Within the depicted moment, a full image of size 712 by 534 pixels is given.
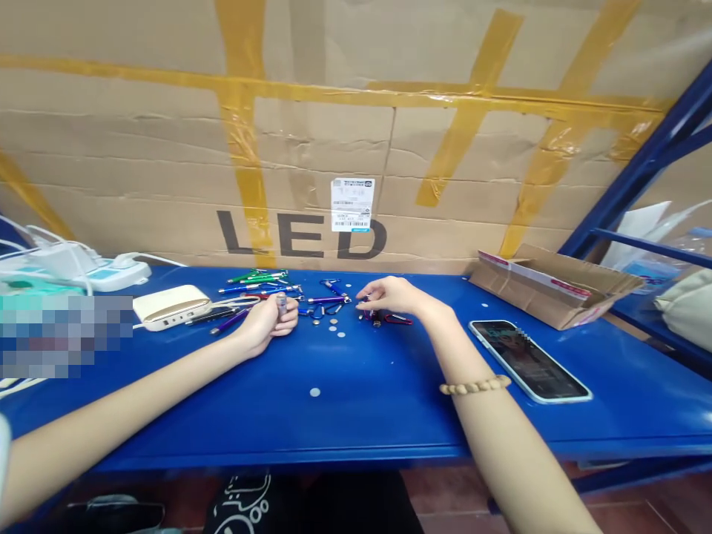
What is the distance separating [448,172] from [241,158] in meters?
0.341

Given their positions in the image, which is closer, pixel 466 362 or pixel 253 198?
pixel 466 362

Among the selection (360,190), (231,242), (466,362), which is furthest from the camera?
(231,242)

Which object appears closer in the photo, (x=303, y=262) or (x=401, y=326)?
(x=401, y=326)

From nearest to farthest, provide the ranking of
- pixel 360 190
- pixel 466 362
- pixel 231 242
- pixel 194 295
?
pixel 466 362 → pixel 194 295 → pixel 360 190 → pixel 231 242

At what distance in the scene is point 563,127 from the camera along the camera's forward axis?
1.226ft

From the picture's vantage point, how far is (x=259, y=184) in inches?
15.80

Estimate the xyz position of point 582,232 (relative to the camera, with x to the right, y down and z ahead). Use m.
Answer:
(0.477, -0.095, 0.506)

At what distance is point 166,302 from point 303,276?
0.238 m

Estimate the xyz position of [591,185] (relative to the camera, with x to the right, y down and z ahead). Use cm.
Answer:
(43.9, -20.0, 44.8)

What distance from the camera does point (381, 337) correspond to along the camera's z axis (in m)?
0.345

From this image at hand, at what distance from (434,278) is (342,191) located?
325 millimetres

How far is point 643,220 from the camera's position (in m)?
0.476

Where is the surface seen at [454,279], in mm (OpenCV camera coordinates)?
(227, 40, 549)

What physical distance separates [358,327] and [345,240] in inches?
9.28

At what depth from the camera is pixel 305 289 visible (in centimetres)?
44.4

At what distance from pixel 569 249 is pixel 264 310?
65.0 cm

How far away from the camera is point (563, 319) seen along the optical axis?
381 mm

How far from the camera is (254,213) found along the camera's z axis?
0.442 m

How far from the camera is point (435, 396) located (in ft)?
0.868

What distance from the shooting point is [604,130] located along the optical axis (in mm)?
381

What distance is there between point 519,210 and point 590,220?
15.9cm

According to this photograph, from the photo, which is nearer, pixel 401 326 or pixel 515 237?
pixel 401 326
